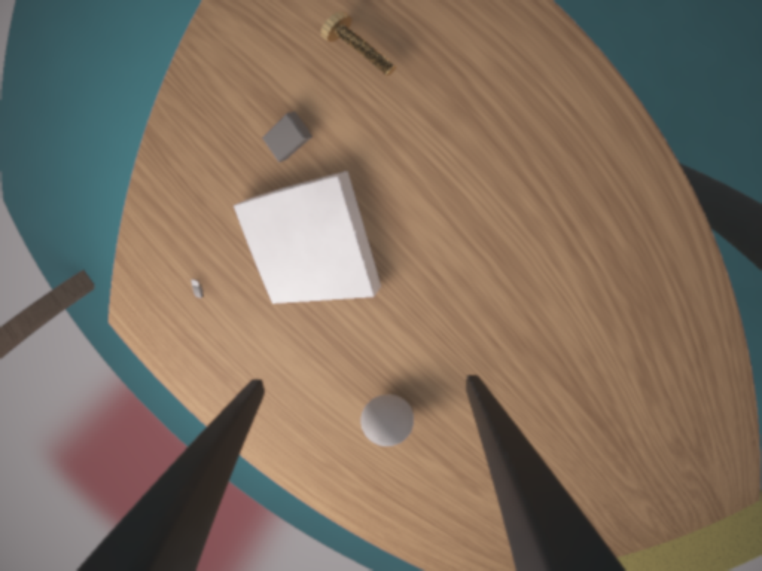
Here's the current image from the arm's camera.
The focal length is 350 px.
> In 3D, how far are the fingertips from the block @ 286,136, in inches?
Approximately 10.2in
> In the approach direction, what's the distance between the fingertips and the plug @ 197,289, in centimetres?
Approximately 32.8cm
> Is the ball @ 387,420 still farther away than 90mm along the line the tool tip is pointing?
Yep
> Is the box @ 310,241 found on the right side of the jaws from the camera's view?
Nope
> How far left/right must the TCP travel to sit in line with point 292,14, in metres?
Left 0.077m
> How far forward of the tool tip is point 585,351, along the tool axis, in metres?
Approximately 0.181m
